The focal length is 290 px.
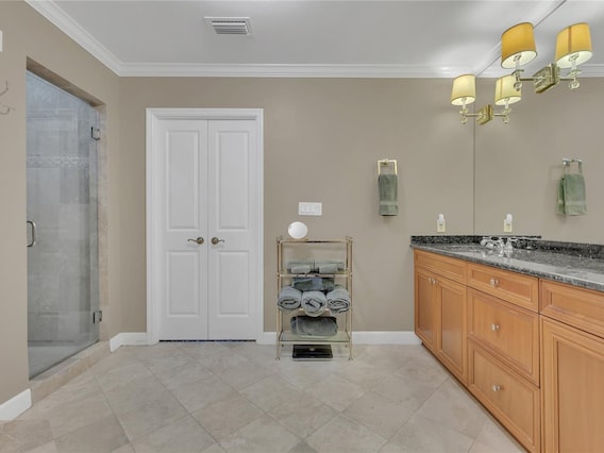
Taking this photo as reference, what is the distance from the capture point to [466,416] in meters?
1.62

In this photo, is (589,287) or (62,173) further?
(62,173)

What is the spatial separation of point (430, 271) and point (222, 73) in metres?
2.50

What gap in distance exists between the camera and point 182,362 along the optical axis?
230 cm

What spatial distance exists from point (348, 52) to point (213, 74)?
1216 mm

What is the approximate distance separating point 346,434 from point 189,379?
1160 millimetres

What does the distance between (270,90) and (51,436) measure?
2.77 m

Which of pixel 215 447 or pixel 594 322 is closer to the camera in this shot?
pixel 594 322

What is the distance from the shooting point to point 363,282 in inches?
104

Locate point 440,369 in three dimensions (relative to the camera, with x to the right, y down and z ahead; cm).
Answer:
(105, 108, 214)

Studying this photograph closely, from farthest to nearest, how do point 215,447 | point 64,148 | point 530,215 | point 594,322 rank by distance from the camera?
point 64,148 → point 530,215 → point 215,447 → point 594,322

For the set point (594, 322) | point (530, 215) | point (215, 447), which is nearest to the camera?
point (594, 322)

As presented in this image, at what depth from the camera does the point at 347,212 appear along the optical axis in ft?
8.63

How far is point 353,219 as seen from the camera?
2629 millimetres

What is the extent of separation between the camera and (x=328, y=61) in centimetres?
250

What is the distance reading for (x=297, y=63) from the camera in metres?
2.55

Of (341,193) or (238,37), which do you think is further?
(341,193)

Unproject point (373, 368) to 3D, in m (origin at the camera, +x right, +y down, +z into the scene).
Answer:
(0.55, 1.08, 2.17)

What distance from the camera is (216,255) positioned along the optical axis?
8.84 ft

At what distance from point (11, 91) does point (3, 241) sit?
0.86 m

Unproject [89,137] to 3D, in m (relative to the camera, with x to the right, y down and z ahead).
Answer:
(-1.82, -0.76, 2.49)

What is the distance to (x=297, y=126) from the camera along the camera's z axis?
2.63 metres

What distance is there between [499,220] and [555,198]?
603mm
